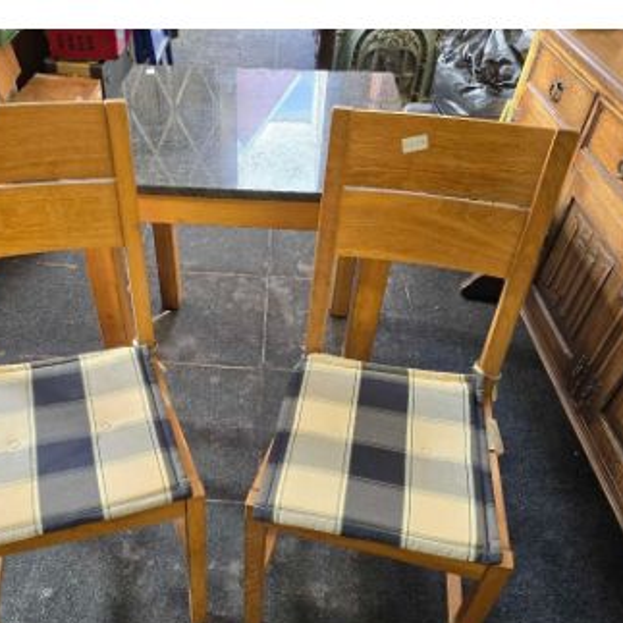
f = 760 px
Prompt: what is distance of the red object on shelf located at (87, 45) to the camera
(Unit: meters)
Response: 3.046 m

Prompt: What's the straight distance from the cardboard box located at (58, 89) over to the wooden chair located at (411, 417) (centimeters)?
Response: 207.8 cm

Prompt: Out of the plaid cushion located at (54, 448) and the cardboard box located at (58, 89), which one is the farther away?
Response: The cardboard box

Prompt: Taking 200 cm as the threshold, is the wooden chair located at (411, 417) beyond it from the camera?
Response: No

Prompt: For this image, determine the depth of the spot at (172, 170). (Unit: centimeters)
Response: 169.3 cm

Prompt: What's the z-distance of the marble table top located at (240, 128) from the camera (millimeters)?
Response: 1862 mm

